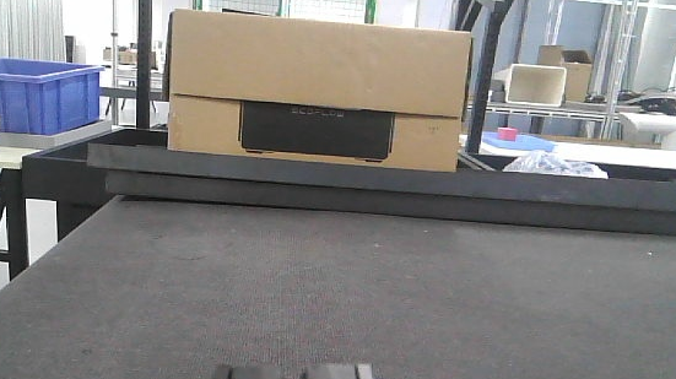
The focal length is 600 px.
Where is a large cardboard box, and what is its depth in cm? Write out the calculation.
Location: (269, 87)
Opposite edges: (169, 79), (464, 102)
Apparent span = √((464 − 169)² + (102 − 79)²) = 296 px
Actual span ≈ 44.9 cm
Distance from the camera = focal length × actual span ÷ apparent span = 600 × 44.9 ÷ 296 = 91.0 cm
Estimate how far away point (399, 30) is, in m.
0.900
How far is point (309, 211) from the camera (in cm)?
92.7
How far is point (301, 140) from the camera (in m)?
0.924
